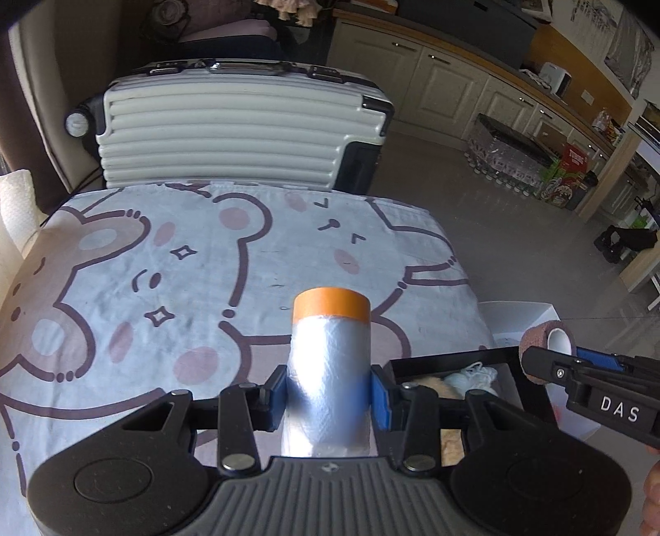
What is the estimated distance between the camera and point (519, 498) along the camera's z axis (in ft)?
0.141

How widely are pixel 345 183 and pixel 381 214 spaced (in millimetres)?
87

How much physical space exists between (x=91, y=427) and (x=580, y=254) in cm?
168.9

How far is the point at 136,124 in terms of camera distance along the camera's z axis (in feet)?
1.128

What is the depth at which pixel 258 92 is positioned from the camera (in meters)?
0.356

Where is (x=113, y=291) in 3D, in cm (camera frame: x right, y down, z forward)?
(-26.8, -1.3, 31.5)

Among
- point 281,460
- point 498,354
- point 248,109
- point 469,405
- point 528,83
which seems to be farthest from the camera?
point 528,83

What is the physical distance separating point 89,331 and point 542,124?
1.935 meters

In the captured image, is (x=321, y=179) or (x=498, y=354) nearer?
(x=498, y=354)

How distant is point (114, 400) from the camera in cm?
24.6

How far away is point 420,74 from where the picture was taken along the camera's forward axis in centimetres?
99.8

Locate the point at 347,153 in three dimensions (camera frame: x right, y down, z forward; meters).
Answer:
(0.031, -0.243, 0.465)

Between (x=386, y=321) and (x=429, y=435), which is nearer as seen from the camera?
(x=429, y=435)

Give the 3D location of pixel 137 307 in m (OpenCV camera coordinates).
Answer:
(-0.225, 0.007, 0.312)

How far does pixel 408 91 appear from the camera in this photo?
107.1 cm

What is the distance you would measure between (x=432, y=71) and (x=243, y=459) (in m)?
1.445

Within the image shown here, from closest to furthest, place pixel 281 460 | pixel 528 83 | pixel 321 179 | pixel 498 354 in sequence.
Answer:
pixel 281 460 → pixel 498 354 → pixel 321 179 → pixel 528 83

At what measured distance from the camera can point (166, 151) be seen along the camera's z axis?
0.400 meters

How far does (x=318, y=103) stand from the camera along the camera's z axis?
38.4cm

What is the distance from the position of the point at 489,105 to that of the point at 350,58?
27.57 inches

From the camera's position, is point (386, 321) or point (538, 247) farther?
point (538, 247)

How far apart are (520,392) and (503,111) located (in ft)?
4.778

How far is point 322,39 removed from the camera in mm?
856
